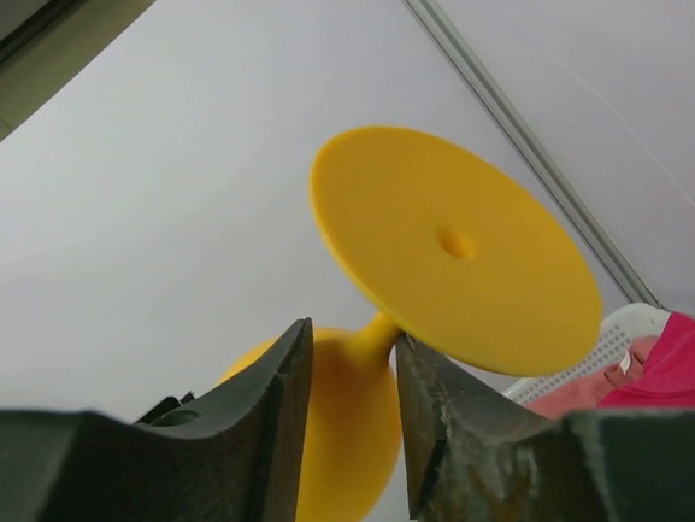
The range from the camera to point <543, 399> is 29.2 inches.
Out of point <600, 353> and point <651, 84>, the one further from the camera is point <600, 353>.
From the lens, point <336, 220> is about 4.6 inches away.
